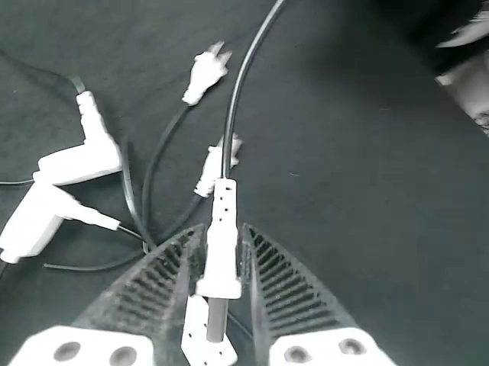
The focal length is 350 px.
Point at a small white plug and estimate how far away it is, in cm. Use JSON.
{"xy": [209, 69], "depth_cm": 28.4}
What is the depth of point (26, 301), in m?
0.240
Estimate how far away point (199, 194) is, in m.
0.268
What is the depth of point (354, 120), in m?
0.300
